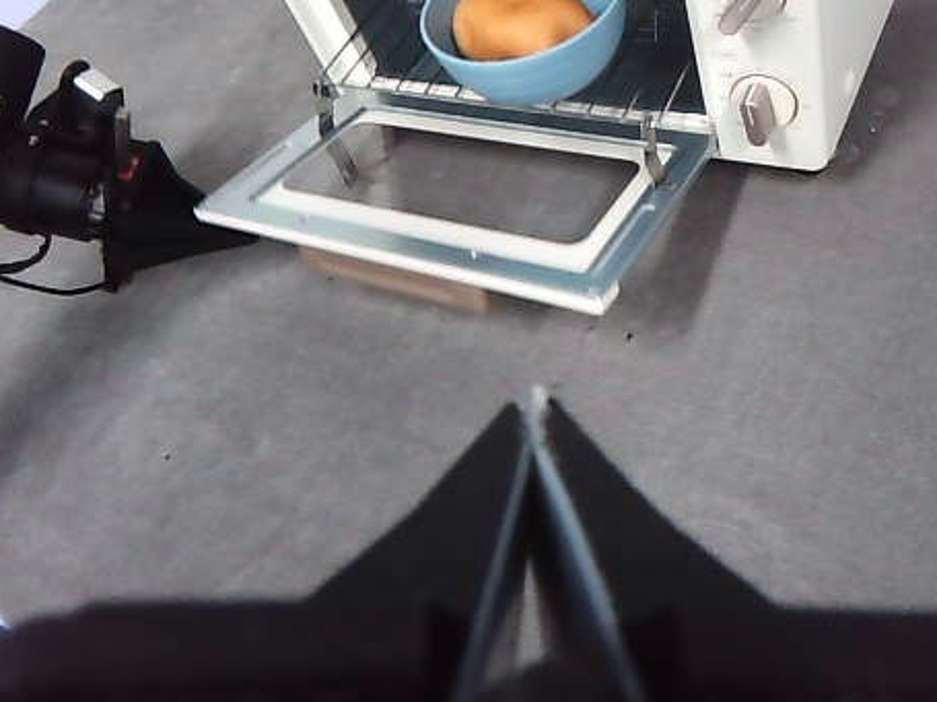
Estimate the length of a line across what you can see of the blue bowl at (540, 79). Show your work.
Physical size ≈ 12.2 cm
Opposite edges: (421, 18), (625, 18)
Apparent size = 625 - 421 = 204 px
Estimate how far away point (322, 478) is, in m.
0.522
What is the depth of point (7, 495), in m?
0.573
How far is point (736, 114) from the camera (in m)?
0.523
